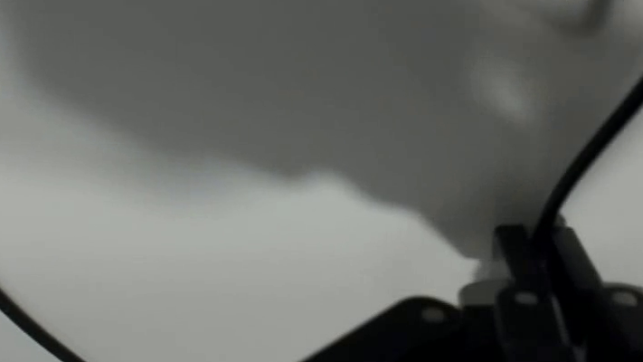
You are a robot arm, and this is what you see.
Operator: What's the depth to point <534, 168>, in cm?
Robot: That's 15.8 cm.
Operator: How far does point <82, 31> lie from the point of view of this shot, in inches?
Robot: 6.1 in or so.
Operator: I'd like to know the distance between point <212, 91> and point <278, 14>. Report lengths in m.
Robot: About 0.027 m apart.
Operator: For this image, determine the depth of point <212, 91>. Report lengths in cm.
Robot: The camera is 16.0 cm from point <212, 91>.
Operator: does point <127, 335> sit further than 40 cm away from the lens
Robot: No.
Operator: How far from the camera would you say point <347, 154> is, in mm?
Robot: I'd estimate 165 mm.
